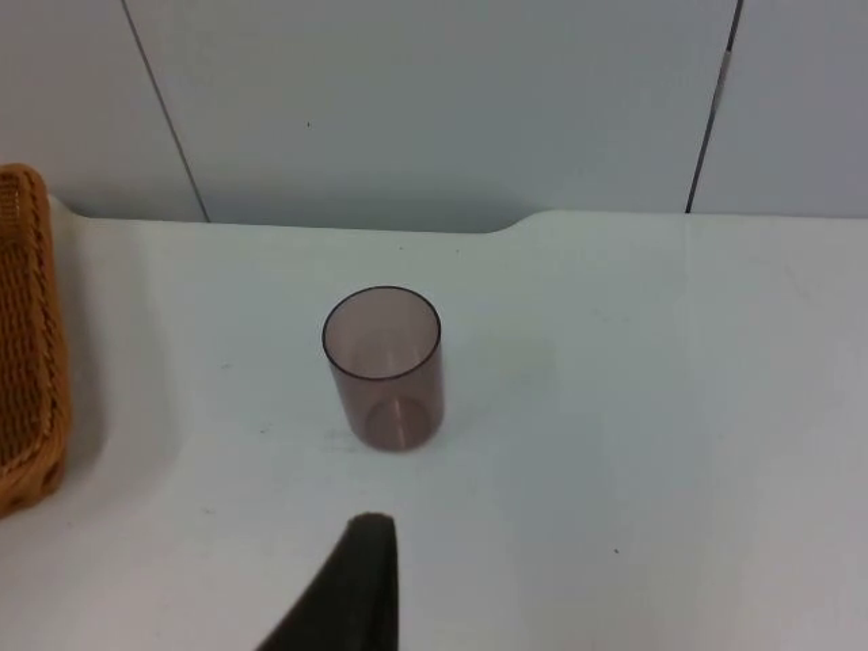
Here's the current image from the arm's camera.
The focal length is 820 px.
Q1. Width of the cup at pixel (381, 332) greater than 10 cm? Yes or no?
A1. no

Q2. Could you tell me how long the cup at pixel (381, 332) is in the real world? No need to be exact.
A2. about 11 cm

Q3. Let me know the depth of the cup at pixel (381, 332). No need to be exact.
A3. about 52 cm

